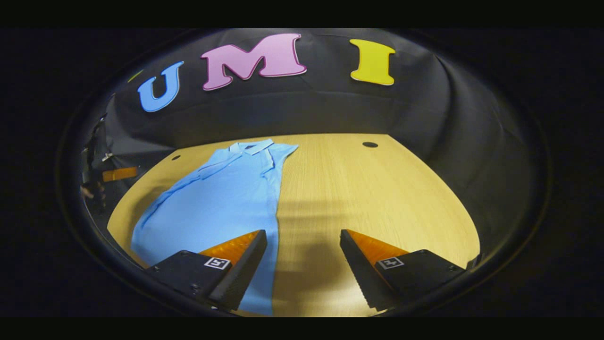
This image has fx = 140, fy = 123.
[INFO] viewer distance to the shirt seen at (222, 198): 30 centimeters.
[INFO] camera depth of the collar seen at (250, 147): 52 centimeters.
[INFO] camera range to the point at (327, 88): 41 centimeters.
[INFO] foreground pick, the point at (188, 226) vs the point at (363, 273): The point at (363, 273).
[INFO] true distance the collar seen at (250, 147) to the shirt seen at (222, 198): 30 centimeters.
[INFO] proximity winner the point at (364, 259) vs the point at (318, 177): The point at (364, 259).
